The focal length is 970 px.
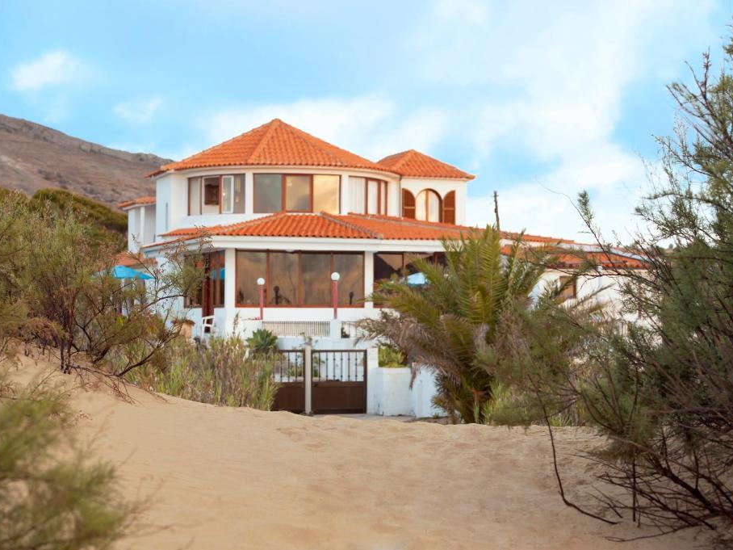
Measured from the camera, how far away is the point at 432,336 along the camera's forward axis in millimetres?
16246

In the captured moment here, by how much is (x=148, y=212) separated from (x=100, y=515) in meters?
42.0

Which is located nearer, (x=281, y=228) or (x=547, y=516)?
(x=547, y=516)

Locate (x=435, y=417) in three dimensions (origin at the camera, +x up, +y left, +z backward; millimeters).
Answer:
(-2664, -1294, -18261)

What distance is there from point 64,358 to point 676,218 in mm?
6821

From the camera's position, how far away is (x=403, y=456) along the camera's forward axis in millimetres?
10210

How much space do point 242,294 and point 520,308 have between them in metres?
23.9

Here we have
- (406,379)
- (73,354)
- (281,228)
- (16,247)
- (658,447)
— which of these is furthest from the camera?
(281,228)

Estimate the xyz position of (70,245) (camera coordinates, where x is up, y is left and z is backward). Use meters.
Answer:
(0.33, 3.40, -11.21)

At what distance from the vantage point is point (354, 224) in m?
32.7

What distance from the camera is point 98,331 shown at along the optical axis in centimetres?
1139

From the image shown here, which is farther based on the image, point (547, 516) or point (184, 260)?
point (184, 260)

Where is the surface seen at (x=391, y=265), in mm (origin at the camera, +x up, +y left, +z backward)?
(333, -846, -33466)

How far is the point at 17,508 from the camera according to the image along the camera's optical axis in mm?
3743

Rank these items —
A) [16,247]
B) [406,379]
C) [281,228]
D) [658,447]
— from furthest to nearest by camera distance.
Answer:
[281,228] > [406,379] > [16,247] > [658,447]

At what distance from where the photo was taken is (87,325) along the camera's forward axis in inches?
435

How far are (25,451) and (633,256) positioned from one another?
5822mm

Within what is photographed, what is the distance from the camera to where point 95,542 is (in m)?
3.81

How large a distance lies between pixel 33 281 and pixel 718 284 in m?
7.36

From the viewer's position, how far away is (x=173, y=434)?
32.1ft

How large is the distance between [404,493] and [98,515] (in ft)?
17.1

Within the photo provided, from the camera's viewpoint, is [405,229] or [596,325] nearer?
[596,325]

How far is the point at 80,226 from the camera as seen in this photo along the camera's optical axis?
12.0 meters
